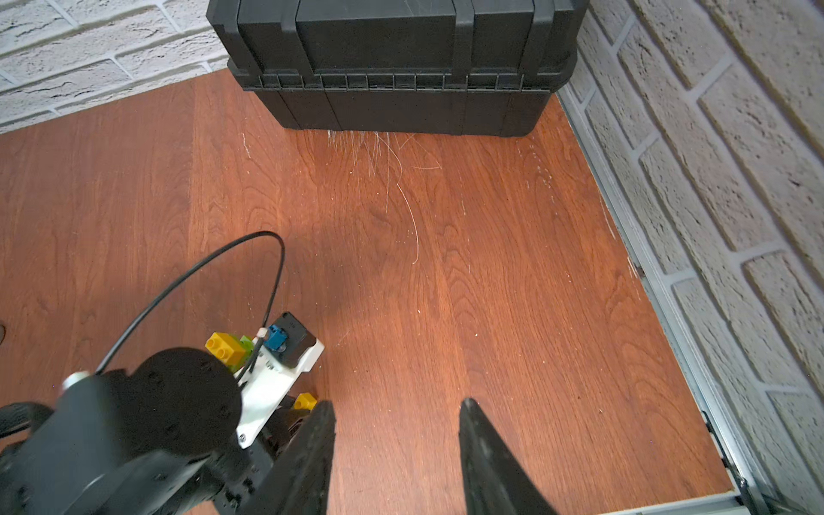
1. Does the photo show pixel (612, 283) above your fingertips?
Yep
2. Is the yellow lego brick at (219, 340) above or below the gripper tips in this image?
Above
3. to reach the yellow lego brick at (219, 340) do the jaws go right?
Nope
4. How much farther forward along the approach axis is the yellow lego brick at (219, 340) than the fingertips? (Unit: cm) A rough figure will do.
14 cm
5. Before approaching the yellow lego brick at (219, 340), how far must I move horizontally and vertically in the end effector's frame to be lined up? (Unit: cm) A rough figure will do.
Left 17 cm, down 10 cm
